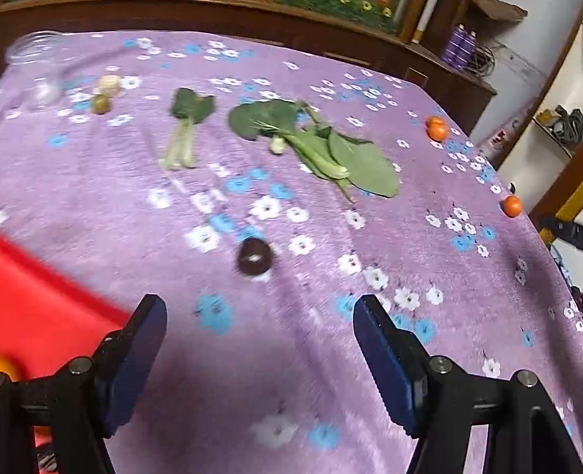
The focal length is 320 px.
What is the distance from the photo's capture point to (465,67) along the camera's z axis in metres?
1.300

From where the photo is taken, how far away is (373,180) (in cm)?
36.2

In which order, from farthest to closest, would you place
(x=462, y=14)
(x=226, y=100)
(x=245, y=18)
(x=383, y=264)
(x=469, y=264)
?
(x=462, y=14)
(x=245, y=18)
(x=226, y=100)
(x=469, y=264)
(x=383, y=264)

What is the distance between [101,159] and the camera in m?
0.263

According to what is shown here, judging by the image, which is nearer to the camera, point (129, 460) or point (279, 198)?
point (129, 460)

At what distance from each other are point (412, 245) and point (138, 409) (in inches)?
11.07

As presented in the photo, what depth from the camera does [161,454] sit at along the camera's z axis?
5.57 inches

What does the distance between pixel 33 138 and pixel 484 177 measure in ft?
2.153

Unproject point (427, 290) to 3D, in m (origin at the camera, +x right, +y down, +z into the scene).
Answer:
(0.128, 0.052, 0.282)

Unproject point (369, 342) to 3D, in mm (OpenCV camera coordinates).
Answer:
(26, 35, 100)

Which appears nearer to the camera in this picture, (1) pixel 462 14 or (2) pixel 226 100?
(2) pixel 226 100

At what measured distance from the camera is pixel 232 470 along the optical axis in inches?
5.84

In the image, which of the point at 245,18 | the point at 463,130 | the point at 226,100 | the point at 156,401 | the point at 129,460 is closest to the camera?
the point at 129,460

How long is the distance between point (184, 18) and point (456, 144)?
3.391 feet

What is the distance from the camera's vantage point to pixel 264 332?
0.699 feet

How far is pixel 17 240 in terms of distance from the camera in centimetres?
18.5

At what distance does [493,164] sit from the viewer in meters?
1.283

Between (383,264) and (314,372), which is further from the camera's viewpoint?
(383,264)

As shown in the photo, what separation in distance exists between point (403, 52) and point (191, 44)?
1.161m

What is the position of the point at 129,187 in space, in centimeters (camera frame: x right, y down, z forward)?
(-14.1, -4.2, 25.4)

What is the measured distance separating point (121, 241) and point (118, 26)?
1.144m

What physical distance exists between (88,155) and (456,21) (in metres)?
1.662

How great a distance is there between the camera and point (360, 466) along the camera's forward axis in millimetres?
167
